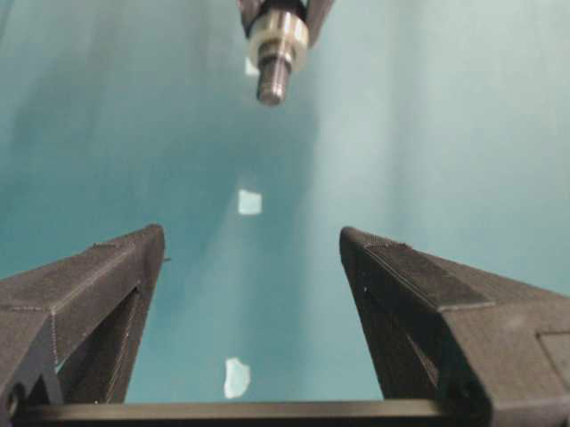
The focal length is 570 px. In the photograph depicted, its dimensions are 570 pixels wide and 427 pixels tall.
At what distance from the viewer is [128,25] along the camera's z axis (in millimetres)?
311

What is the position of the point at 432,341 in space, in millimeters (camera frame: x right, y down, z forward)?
(24, 20, 87)

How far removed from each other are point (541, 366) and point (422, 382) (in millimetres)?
42

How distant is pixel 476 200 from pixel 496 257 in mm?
31

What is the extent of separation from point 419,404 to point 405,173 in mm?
230

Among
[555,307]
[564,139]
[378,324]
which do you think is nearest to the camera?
[555,307]

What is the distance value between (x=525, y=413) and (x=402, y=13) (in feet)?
1.012

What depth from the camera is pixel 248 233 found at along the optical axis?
271mm

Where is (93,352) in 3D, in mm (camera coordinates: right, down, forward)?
(-39, 31, 123)

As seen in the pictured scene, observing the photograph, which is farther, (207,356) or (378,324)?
(207,356)

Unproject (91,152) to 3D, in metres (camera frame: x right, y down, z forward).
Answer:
(-0.089, -0.028, 0.276)

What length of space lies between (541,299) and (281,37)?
0.135 metres

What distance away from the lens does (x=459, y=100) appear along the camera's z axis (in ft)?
1.037

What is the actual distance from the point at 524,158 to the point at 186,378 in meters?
0.210

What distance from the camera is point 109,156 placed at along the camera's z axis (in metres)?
0.277

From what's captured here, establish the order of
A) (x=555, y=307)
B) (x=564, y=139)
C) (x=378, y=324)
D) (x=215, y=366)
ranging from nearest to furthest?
(x=555, y=307) → (x=378, y=324) → (x=215, y=366) → (x=564, y=139)

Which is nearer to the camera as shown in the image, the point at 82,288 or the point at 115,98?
the point at 82,288

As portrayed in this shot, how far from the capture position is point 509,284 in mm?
93

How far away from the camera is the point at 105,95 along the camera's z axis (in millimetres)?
289

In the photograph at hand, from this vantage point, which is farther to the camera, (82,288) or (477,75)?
(477,75)

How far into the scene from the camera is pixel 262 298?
261 mm

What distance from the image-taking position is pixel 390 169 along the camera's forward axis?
11.54 inches

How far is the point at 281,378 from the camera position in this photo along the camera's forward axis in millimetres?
249
